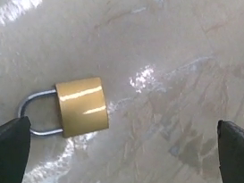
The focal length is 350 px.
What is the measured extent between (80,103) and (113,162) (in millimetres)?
54

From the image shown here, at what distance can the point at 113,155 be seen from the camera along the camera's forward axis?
0.836ft

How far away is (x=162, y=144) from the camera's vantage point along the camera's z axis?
0.271 metres

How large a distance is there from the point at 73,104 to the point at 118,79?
42 mm

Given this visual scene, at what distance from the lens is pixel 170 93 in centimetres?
27.3

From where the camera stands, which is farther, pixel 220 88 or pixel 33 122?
pixel 220 88

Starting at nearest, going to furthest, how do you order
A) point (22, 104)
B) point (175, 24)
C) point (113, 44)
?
point (22, 104)
point (113, 44)
point (175, 24)

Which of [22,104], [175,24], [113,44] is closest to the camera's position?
[22,104]

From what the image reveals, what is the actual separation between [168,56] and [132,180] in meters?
0.098

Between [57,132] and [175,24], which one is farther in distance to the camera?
[175,24]

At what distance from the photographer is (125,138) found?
25.9cm

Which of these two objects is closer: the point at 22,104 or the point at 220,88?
the point at 22,104

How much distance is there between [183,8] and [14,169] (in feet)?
0.635

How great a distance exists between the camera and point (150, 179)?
26.7cm

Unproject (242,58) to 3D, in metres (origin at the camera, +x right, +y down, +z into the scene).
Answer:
(0.107, -0.029, 0.301)

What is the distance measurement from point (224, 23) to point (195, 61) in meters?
0.045

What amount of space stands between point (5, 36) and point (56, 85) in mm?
45

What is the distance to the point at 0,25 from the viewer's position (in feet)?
0.733

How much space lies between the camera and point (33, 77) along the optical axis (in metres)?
0.232

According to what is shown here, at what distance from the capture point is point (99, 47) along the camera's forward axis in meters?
0.250

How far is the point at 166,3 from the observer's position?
0.887ft

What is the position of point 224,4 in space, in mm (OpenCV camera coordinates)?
(89, -75, 293)

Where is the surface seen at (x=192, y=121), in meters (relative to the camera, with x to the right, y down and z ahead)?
(0.057, 0.024, 0.282)
